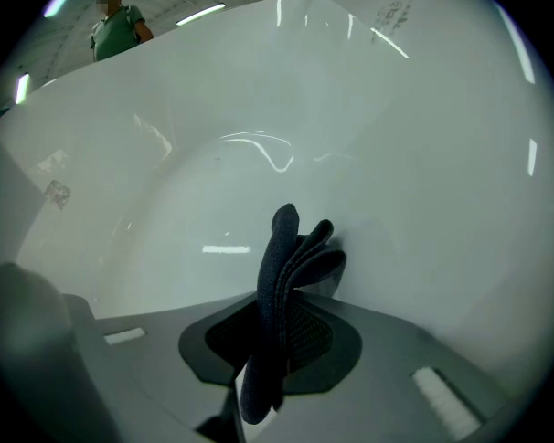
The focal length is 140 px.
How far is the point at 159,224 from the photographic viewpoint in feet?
0.854

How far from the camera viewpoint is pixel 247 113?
369 mm

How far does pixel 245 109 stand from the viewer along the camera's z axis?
36.3 centimetres

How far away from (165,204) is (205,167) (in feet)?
0.478

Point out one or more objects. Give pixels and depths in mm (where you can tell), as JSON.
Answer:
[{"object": "cloth", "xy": [290, 258], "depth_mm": 97}, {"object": "person", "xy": [117, 28]}, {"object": "wall", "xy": [423, 174]}]

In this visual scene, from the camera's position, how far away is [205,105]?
367mm

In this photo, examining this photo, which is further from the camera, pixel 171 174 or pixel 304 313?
pixel 171 174

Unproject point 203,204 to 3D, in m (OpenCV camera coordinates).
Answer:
(-0.154, -0.037, 0.267)

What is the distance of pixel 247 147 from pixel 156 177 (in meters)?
0.289

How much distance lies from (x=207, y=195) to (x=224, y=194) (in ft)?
0.148

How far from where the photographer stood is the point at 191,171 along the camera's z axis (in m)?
0.354

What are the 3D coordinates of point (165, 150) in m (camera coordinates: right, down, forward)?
(-0.374, -0.242, 0.357)

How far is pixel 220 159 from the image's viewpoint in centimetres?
34.9

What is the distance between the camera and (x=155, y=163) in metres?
0.333

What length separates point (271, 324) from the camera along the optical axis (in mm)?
78

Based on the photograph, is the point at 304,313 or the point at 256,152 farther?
the point at 256,152

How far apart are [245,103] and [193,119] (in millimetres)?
201

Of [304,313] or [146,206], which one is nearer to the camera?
[304,313]
